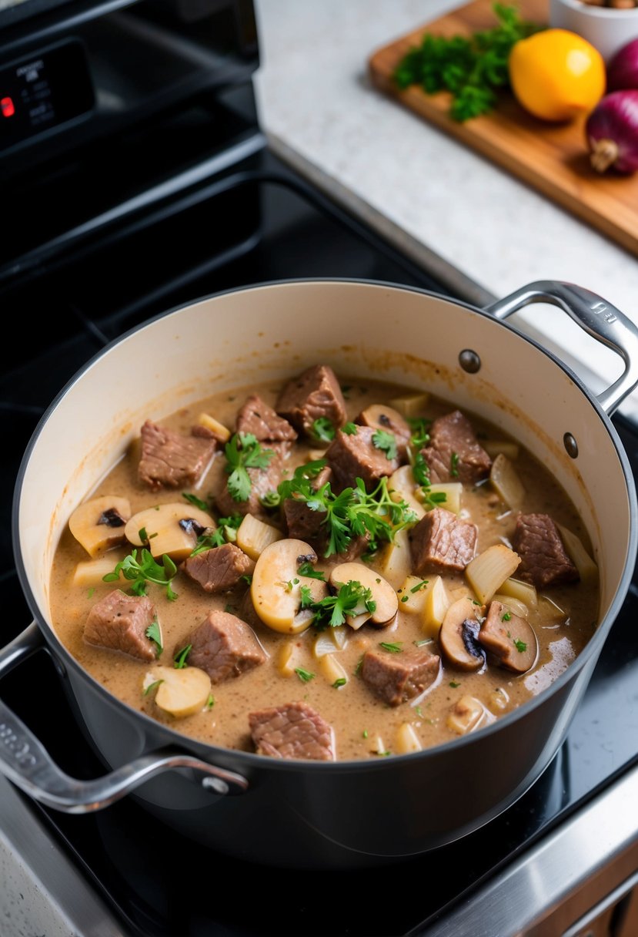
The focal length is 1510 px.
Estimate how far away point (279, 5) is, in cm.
110.1
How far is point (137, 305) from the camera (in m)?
0.891
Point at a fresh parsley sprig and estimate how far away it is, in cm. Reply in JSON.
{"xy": [145, 572], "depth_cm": 73.6}
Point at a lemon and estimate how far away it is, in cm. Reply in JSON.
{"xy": [556, 75], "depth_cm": 92.1}
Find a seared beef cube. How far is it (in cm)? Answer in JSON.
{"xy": [292, 733], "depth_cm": 65.5}
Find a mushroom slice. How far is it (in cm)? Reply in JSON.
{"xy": [285, 586], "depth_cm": 72.2}
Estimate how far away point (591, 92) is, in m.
0.934
